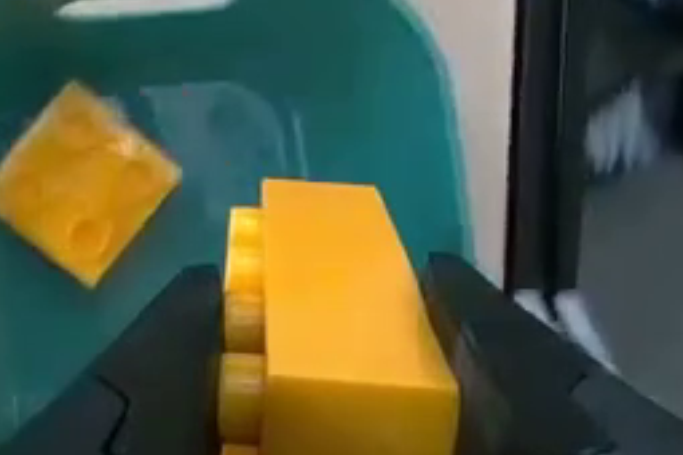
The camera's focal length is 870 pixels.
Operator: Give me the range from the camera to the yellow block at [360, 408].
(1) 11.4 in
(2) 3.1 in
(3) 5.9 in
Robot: (2) 3.1 in
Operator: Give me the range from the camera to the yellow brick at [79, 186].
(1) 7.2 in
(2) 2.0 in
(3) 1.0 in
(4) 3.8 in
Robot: (1) 7.2 in
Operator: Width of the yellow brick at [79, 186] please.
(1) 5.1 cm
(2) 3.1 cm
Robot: (2) 3.1 cm
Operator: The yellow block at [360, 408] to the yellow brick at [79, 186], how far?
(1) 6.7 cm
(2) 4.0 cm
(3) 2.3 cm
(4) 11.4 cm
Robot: (4) 11.4 cm
